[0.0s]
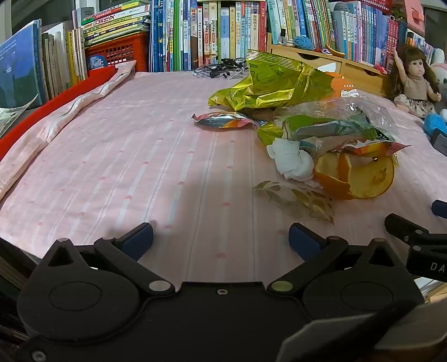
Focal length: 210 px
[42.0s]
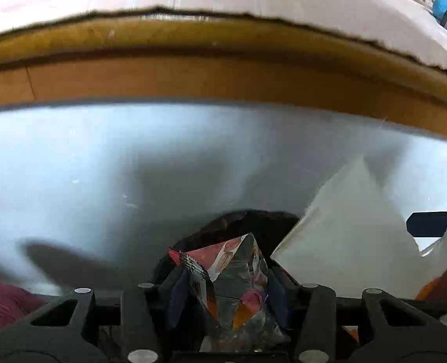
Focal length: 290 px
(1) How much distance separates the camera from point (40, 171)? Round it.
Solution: 0.25m
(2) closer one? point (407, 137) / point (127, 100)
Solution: point (127, 100)
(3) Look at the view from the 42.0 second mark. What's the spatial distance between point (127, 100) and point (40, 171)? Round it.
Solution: 0.13m
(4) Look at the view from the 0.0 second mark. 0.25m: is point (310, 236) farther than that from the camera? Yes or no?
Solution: no
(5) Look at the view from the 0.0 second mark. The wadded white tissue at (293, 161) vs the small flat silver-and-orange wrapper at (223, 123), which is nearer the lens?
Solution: the wadded white tissue
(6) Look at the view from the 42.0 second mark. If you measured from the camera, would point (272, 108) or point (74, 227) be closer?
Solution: point (272, 108)
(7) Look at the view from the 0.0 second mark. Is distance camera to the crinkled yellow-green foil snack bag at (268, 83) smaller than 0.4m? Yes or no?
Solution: yes
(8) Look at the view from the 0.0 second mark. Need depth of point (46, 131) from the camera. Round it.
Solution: 0.26m
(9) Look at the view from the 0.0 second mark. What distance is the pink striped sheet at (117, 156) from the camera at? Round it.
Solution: 0.22m
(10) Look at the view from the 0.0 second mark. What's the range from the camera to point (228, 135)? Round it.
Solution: 0.25m
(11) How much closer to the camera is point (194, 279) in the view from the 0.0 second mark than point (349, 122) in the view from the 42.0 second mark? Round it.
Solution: 0.12m
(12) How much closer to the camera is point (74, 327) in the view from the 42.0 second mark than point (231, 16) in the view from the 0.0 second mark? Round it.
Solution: 0.43m
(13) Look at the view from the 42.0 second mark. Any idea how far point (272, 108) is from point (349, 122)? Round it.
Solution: 0.08m
